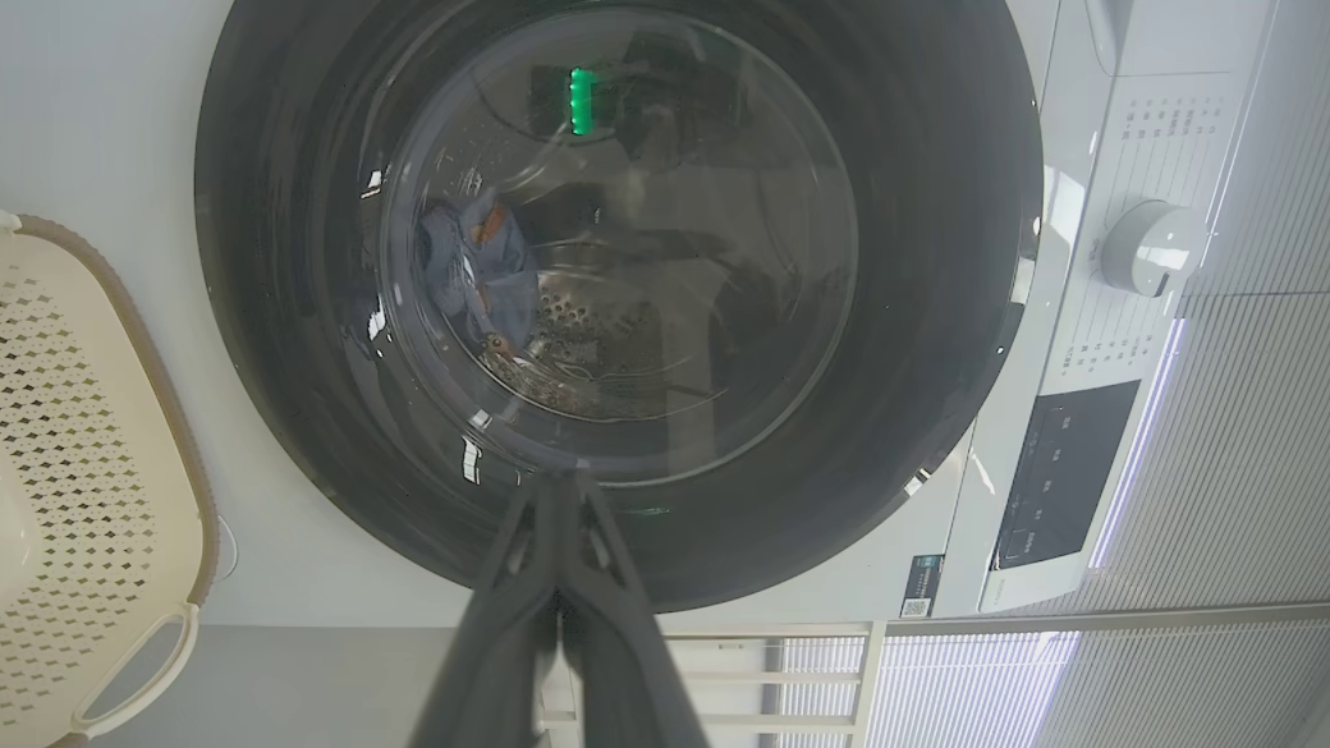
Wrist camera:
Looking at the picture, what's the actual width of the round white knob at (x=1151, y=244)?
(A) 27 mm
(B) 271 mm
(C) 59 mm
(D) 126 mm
(C)
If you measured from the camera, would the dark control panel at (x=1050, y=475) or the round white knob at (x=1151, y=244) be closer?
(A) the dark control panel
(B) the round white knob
(B)
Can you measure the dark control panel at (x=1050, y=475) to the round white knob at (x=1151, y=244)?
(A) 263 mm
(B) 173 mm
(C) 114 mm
(B)
